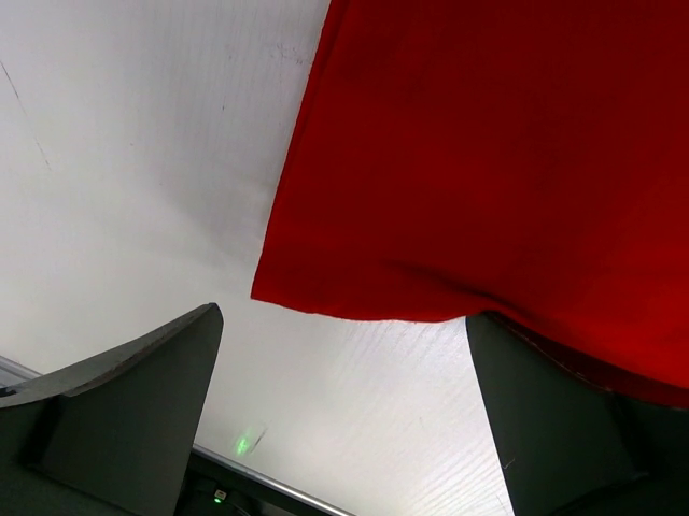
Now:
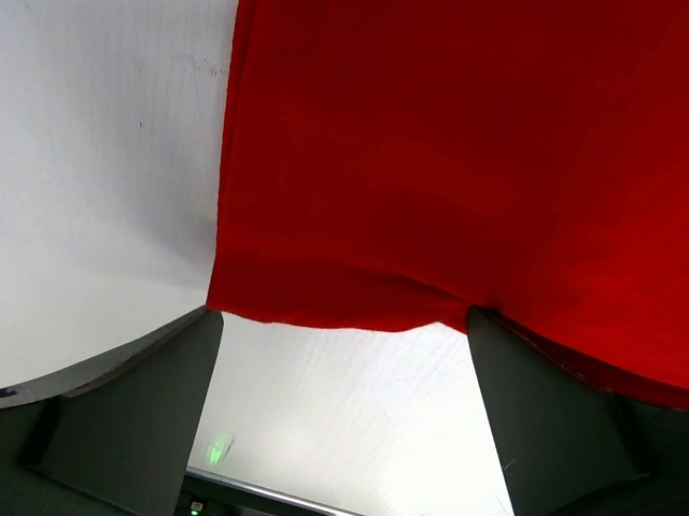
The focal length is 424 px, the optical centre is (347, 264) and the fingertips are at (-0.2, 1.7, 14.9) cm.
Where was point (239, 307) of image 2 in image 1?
[281, 296]
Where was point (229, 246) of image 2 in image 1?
[280, 233]
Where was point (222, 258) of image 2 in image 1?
[271, 245]
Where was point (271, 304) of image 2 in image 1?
[312, 294]
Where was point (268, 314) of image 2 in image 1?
[307, 303]
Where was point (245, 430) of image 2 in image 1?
[276, 423]
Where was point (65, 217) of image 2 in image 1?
[136, 193]
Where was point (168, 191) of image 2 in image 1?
[234, 174]
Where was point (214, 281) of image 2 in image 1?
[261, 267]
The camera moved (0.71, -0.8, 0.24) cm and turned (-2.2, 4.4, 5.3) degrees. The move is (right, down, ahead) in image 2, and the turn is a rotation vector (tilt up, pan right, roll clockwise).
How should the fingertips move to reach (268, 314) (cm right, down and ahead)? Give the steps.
Match in image 1: (307, 303)
Lens distortion: small
Without the rotation = (307, 303) rotated by (2.2, -4.4, -5.3) degrees = (277, 292)
Disparity in y = 292 - 314 = -22 px
Pixels from centre = 292 - 264 = 28 px
Depth = (focal length * move down - pixels from centre * move ahead) / disparity = (424 * (-0.8) - 28 * 0.24) / (-22) = (-339.2 - 6.72) / (-22) = -345.92 / (-22) = 15.7 cm
Right of the camera = (x - centre x) * depth / focal length = (268 - 347) * 15.7 / 424 = -2.9 cm
Down from the camera = (y - centre y) * depth / focal length = (314 - 264) * 15.7 / 424 = 1.9 cm
Offset = (right, down, depth) - fingertips = (-2.9, 1.9, 15.7) - (-0.2, 1.7, 14.9) = (-2.7, 0.2, 0.8) cm
Between the fingers? maybe
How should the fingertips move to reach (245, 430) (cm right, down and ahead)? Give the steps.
Match in image 1: (276, 423)
Lens distortion: small
Without the rotation = (276, 423) rotated by (2.2, -4.4, -5.3) degrees = (258, 414)
Disparity in y = 414 - 430 = -16 px
Pixels from centre = 414 - 264 = 150 px
Depth = (focal length * move down - pixels from centre * move ahead) / disparity = (424 * (-0.8) - 150 * 0.24) / (-16) = (-339.2 - 36) / (-16) = -375.2 / (-16) = 23.4 cm
Right of the camera = (x - centre x) * depth / focal length = (245 - 347) * 23.4 / 424 = -5.6 cm
Down from the camera = (y - centre y) * depth / focal length = (430 - 264) * 23.4 / 424 = 9.2 cm
Offset = (right, down, depth) - fingertips = (-5.6, 9.2, 23.4) - (-0.2, 1.7, 14.9) = (-5.4, 7.5, 8.5) cm
Between the fingers? no
